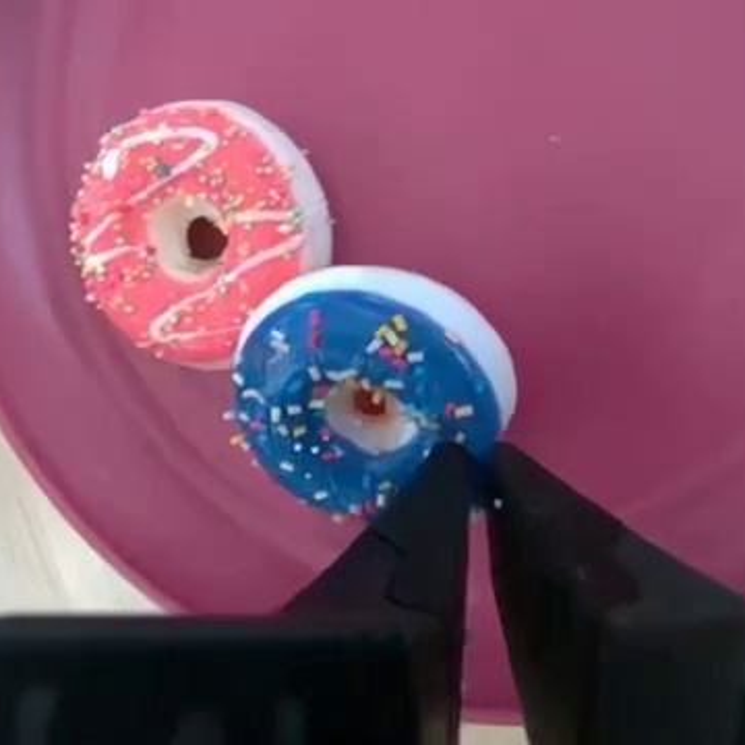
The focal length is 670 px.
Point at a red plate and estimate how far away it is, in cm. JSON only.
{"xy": [731, 189], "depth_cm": 11.2}
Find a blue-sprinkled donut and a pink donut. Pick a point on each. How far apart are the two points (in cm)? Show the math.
Blue-sprinkled donut: at (373, 375), depth ≈ 10.5 cm
Pink donut: at (197, 210), depth ≈ 12.4 cm
Offset in the image plane ≈ 4.5 cm
Depth offset = 12.4 − 10.5 = 1.9 cm
Total distance = √(offset in the image plane² + depth offset²) = √(4.5² + 1.9²) = 4.9 cm
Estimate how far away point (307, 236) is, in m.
0.121
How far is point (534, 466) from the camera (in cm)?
9.3
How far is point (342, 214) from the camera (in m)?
0.132
